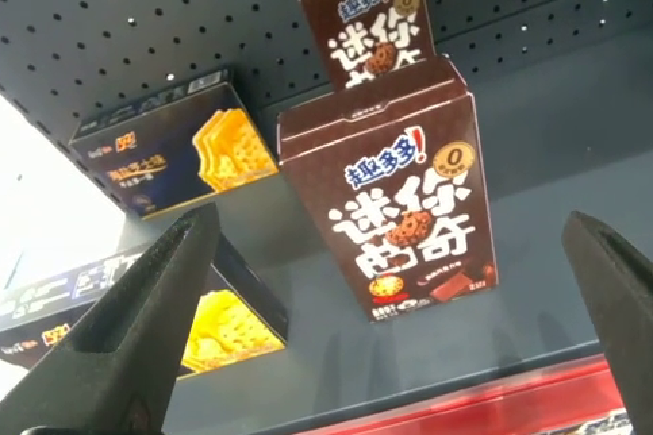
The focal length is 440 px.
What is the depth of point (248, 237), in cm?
40.9
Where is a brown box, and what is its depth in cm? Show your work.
Location: (380, 153)
Endpoints: (316, 221), (481, 166)
Size in the image = √((481 − 316)² + (221 − 166)²) = 174 px
Real size ≈ 8.7 cm
Depth = focal length × real size ÷ size in the image = 440 × 8.7 ÷ 174 = 22.0 cm
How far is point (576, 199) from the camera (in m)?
0.330
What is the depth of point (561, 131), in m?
0.378
